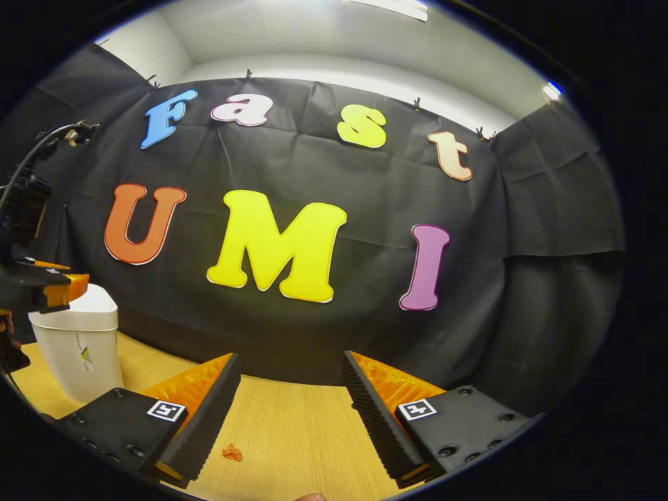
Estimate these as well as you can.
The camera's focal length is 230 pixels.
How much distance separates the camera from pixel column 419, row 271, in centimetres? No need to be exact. 74 centimetres
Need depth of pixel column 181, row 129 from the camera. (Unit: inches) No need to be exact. 24 inches
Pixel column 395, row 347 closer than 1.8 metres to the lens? yes
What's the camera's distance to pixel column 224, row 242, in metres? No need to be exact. 0.62 metres
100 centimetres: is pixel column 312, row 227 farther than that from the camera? no
